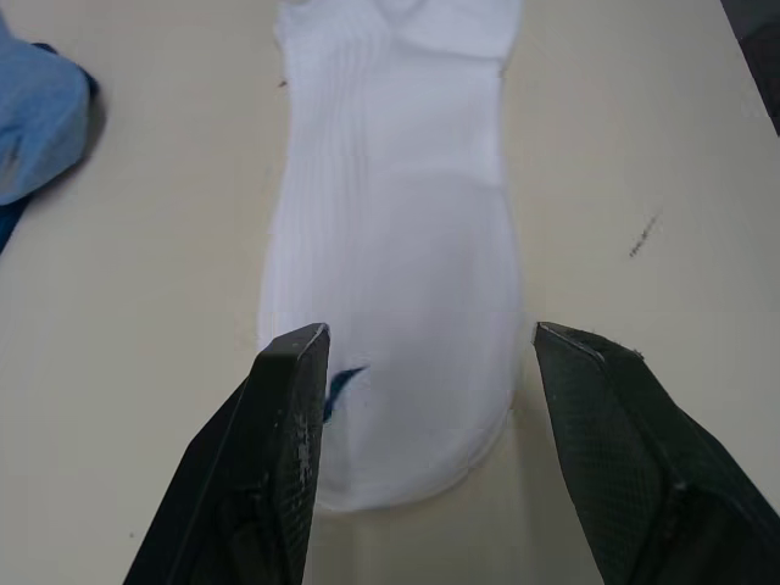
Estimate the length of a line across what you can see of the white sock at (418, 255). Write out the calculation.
Real size ≈ 8.3 cm
Opposite edges: (268, 255), (516, 255)
Apparent size = 516 - 268 = 248 px
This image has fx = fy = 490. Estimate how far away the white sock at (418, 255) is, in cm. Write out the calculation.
Depth = focal length * real size / apparent size = 490 * 8.3 / 248 = 16.4 cm
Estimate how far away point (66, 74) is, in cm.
22.4
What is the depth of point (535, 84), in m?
0.176
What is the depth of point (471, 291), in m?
0.145
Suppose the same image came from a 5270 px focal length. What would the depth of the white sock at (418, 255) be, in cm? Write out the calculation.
Depth = focal length * real size / apparent size = 5270 * 8.3 / 248 = 176.4 cm
